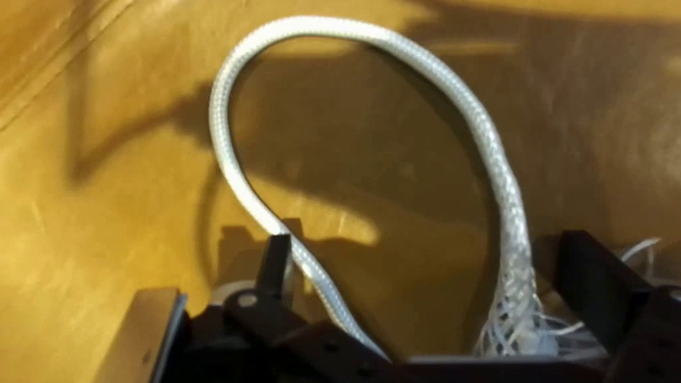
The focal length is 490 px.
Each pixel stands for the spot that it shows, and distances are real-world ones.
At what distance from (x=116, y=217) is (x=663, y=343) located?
6.70 inches

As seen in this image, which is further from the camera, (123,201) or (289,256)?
(123,201)

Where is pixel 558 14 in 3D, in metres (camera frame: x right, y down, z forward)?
(0.073, -0.059, 0.165)

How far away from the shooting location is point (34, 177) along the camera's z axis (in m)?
0.181

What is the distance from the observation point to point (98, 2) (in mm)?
175

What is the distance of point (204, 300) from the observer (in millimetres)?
180

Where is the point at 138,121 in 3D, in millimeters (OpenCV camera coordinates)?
(-74, -26, 179)

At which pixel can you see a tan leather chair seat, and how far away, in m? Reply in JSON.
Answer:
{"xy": [13, 252], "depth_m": 0.180}

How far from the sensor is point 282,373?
0.095m

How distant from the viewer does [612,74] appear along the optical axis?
164 mm

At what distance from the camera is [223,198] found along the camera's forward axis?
18.0cm

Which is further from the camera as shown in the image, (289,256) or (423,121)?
(423,121)

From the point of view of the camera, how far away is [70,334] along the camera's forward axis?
0.582ft

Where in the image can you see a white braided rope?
[314,25]

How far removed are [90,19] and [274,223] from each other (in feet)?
0.324

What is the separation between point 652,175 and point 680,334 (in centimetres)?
8.8

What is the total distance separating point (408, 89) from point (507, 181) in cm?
4.7

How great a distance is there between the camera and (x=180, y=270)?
0.181m
